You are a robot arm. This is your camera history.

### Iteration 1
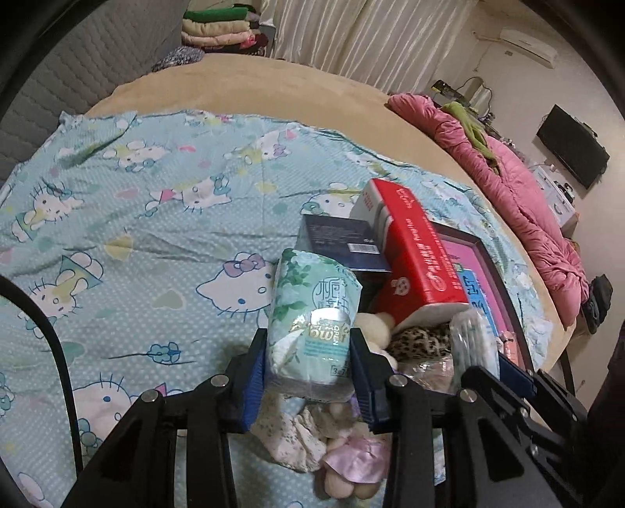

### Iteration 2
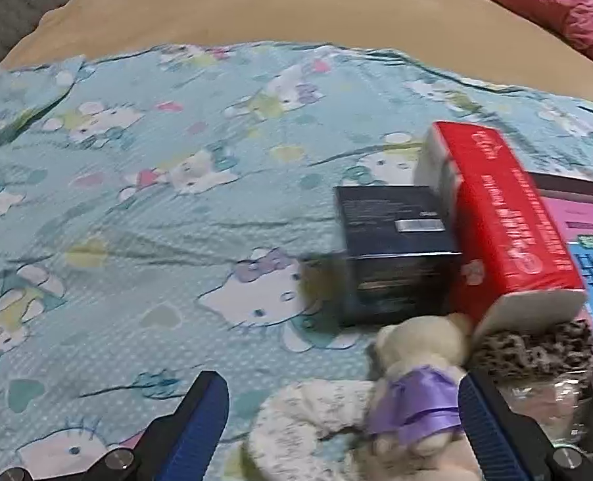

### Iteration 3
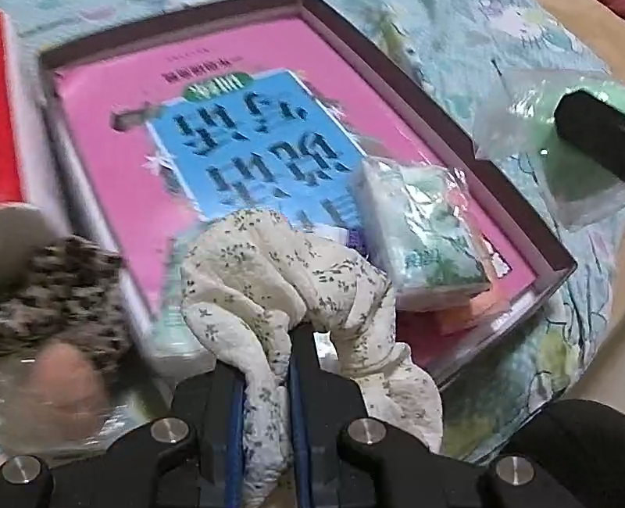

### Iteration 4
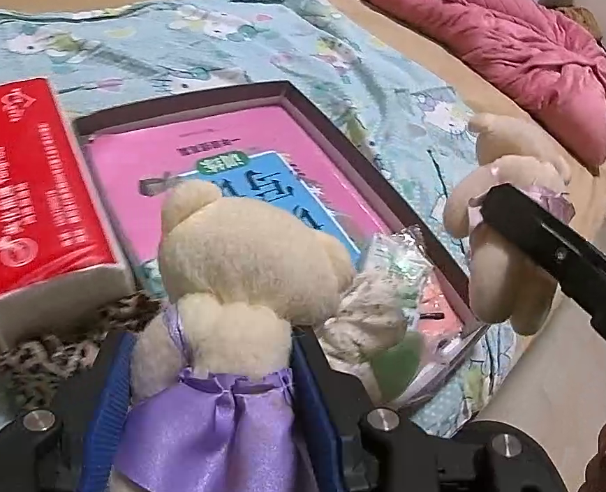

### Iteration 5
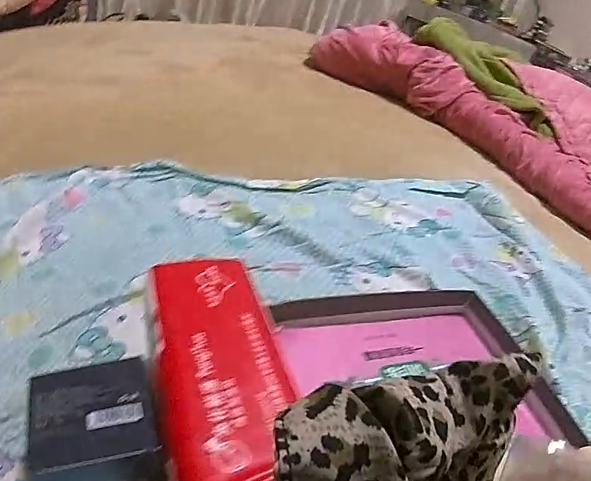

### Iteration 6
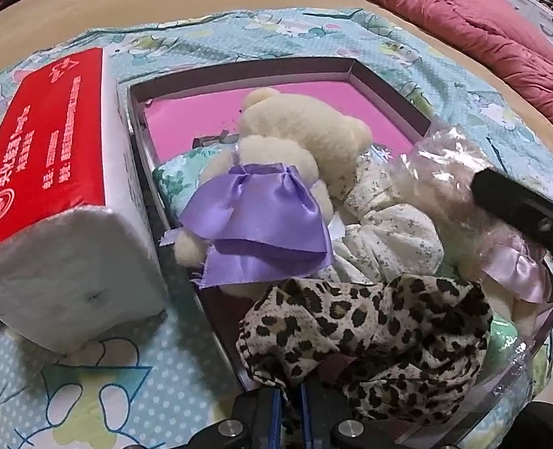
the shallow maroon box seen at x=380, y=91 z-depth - 28.4 centimeters.
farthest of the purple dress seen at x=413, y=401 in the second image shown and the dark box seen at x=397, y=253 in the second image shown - The dark box.
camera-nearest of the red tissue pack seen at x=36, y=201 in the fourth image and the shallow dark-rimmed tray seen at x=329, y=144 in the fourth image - The red tissue pack.
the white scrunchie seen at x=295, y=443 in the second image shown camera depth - 20.7 centimeters.
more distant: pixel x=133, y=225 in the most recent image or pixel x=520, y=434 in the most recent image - Pixel x=520, y=434 in the most recent image.
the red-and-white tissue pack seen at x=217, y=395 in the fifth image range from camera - 22.1 centimeters.
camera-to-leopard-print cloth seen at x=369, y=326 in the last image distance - 9.3 centimeters.
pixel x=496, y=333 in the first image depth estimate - 30.6 centimeters.
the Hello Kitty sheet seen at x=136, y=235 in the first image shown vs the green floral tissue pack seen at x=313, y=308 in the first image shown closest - The green floral tissue pack.
